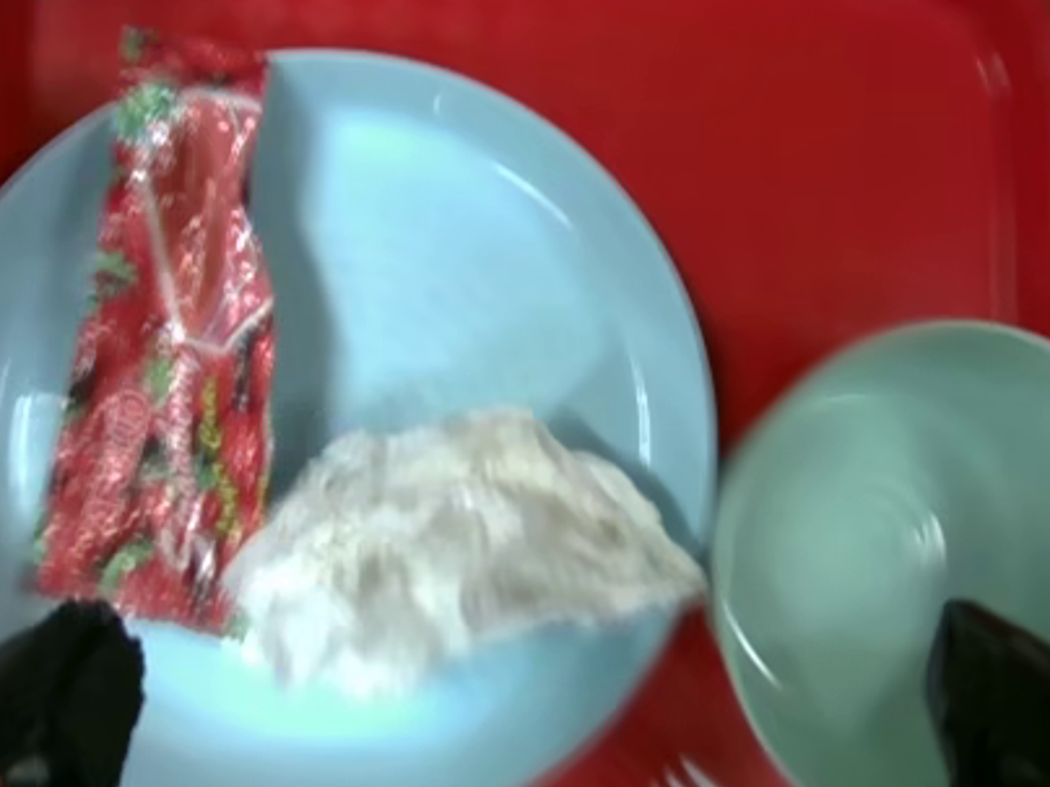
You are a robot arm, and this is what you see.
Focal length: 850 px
(1) If I poke the red wrapper seen at (165, 437) on its left side, will it slide toward the centre of the photo?
Solution: yes
(2) Which half of the photo would you search to find the red wrapper seen at (165, 437), left or right?
Solution: left
